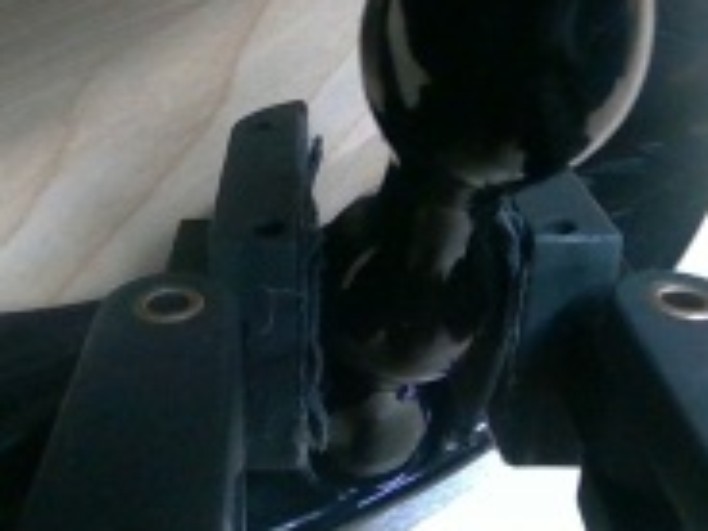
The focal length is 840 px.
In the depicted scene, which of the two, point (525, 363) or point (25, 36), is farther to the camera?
point (25, 36)

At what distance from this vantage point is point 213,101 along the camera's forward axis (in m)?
0.148

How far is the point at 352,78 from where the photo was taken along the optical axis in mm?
155

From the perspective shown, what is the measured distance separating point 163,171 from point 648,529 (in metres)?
0.094

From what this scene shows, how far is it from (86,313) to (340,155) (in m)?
0.057

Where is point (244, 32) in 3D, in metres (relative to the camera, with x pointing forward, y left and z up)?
(0.158, 0.021, 0.045)

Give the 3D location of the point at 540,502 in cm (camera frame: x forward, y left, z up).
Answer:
(10.9, -2.3, -3.0)

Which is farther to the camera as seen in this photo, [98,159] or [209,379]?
[98,159]

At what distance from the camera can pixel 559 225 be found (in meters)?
0.083

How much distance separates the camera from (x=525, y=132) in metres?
0.065

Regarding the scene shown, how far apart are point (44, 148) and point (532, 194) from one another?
0.088 m

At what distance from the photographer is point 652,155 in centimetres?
14.8

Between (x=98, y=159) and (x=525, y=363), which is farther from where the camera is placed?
(x=98, y=159)

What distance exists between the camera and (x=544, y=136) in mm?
65

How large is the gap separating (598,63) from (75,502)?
0.158ft

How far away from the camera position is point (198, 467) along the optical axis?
0.193ft

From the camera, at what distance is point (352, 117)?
149mm

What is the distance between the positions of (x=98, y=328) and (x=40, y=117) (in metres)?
0.081

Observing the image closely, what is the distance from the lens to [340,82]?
155mm

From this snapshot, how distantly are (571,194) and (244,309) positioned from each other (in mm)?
36

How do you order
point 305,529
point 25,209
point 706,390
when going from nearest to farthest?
point 706,390 < point 305,529 < point 25,209

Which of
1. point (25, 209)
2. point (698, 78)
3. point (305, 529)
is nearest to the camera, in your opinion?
point (305, 529)

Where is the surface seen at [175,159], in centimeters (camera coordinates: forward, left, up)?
(14.0, 3.0, 1.8)
